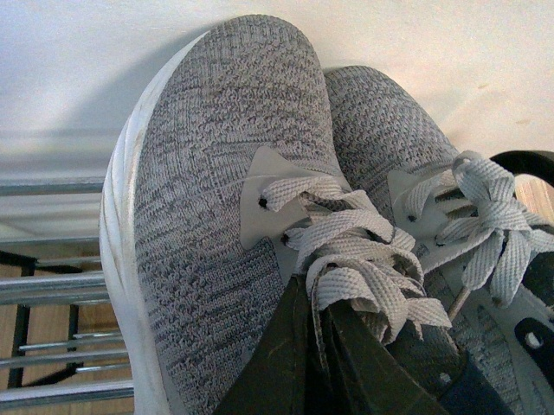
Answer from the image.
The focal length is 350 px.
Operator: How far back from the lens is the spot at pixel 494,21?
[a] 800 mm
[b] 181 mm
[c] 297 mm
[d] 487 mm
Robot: b
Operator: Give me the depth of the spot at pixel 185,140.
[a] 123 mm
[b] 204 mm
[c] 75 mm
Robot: a
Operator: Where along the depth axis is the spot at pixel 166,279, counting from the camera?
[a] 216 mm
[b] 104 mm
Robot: b
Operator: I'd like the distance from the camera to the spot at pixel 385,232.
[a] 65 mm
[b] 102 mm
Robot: b
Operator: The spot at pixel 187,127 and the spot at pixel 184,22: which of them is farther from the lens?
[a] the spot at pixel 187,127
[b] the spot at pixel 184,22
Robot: b
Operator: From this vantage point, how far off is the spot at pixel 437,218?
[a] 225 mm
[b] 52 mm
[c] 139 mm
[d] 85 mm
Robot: c
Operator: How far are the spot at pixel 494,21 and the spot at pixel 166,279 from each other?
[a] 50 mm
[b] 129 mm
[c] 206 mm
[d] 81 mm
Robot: c
